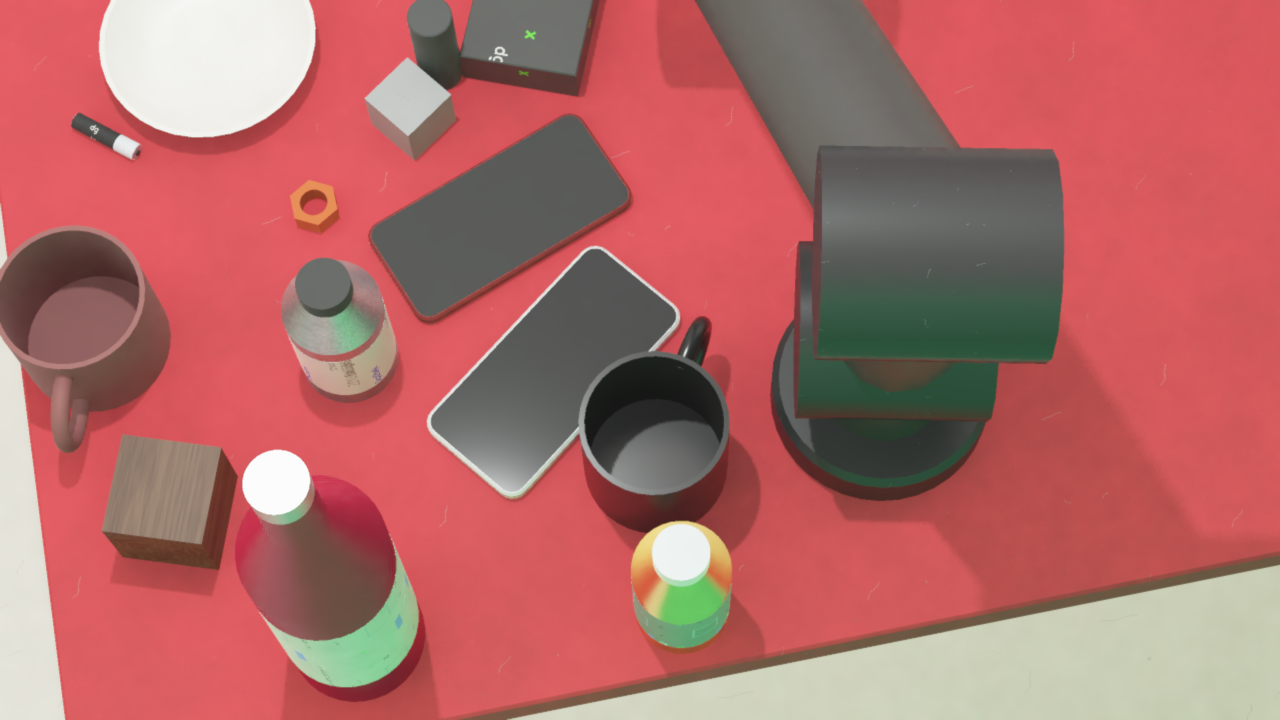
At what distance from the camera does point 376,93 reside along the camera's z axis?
4.941 ft

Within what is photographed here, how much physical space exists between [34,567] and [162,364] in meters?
0.98

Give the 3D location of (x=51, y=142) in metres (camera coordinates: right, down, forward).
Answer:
(-0.354, -0.131, 1.539)

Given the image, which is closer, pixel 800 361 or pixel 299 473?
pixel 299 473

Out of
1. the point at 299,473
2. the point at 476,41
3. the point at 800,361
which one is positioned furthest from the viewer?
the point at 476,41

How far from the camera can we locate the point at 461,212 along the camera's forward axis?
1510 mm

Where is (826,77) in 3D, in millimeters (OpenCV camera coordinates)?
(87, -132, 1194)

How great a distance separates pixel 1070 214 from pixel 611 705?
970 millimetres

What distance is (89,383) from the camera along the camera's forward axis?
1437 millimetres

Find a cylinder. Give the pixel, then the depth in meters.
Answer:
(435,41), 1.482 meters

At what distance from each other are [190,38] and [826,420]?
18.04 inches

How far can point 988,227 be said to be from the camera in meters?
1.09

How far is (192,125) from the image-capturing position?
152.5cm

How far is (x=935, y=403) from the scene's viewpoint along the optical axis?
1.34 metres

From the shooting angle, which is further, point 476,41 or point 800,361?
point 476,41

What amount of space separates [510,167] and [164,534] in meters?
0.30

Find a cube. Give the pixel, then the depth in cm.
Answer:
[170, 502], 140.5 cm

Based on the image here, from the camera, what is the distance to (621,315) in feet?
4.88

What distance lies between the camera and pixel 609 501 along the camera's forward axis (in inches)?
55.98
